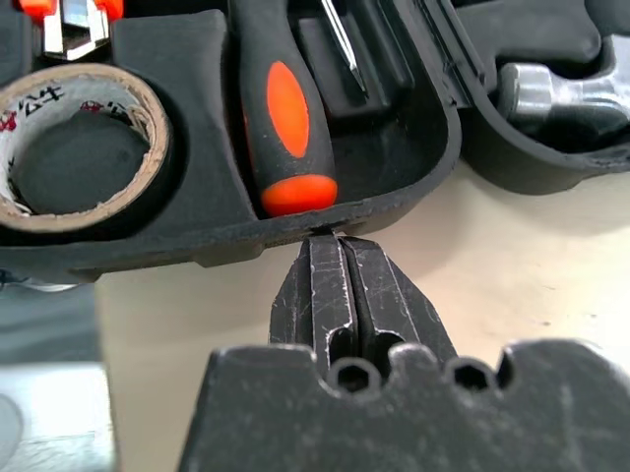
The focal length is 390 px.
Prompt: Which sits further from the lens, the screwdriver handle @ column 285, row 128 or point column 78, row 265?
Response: Farther: the screwdriver handle @ column 285, row 128

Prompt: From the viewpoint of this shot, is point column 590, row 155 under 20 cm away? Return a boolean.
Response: true

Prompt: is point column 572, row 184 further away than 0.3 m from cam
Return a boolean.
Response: false

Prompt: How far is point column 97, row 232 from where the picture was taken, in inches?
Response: I'd say 3.8 in.

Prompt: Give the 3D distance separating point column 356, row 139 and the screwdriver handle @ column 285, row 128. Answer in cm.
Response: Somewhere around 3.7 cm.

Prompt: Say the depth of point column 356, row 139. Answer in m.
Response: 0.142 m from the camera.

